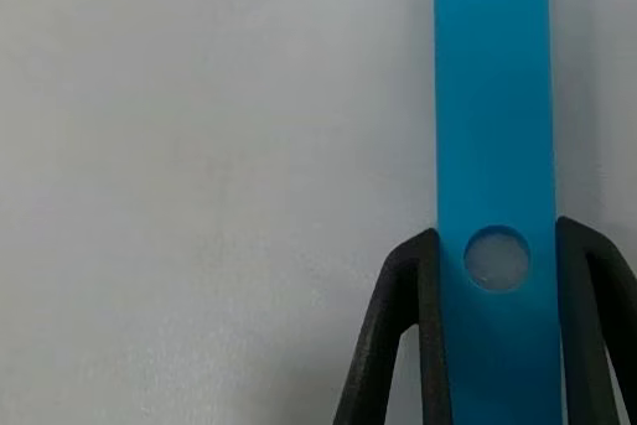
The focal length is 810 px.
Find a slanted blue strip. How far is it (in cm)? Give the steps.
Pixel: (492, 1)
Edge pixels: (441, 268), (555, 264)
Span in pixels = sqrt((555 - 441)^2 + (268 - 264)^2) = 114 px
Actual span: about 1.7 cm
Distance = focal length * actual span / span in pixels = 810 * 1.7 / 114 = 12.1 cm
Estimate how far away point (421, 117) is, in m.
0.134
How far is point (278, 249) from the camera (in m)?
0.133
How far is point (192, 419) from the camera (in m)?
0.130
